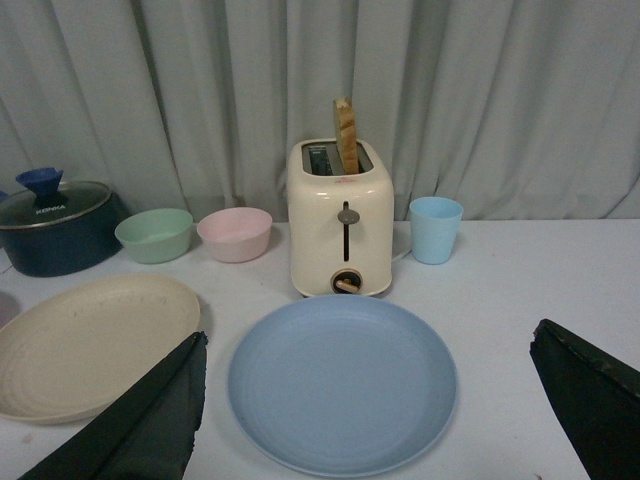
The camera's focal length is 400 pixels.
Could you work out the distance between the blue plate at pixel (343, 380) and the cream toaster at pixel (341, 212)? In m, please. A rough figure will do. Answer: about 0.18 m
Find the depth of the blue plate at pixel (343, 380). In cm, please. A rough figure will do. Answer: about 41 cm
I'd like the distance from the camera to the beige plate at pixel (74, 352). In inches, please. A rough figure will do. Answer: about 18 in
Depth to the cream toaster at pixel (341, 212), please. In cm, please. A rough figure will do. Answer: about 44 cm
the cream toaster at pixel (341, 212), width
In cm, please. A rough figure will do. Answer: about 12 cm
